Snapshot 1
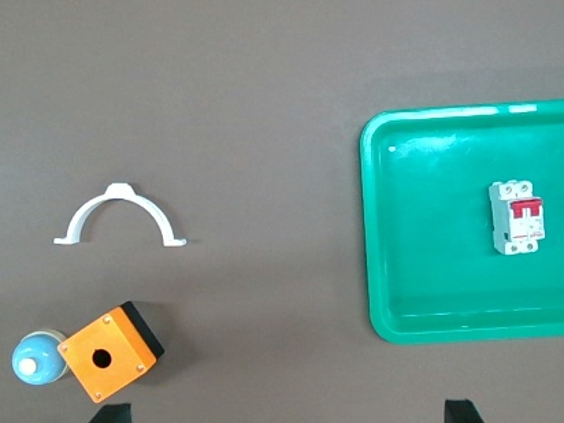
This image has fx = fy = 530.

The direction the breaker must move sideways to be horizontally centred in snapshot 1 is left.
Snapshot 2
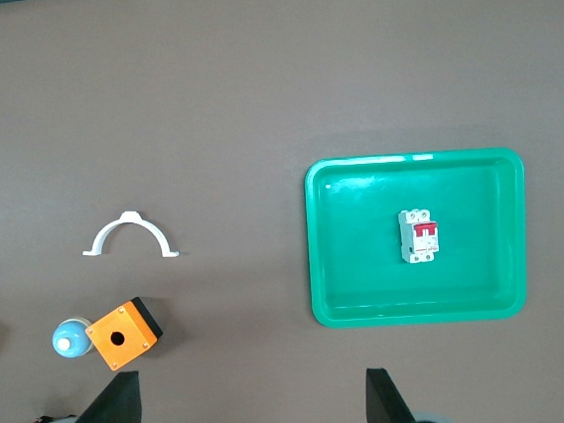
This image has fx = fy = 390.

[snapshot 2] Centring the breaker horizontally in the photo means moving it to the left.
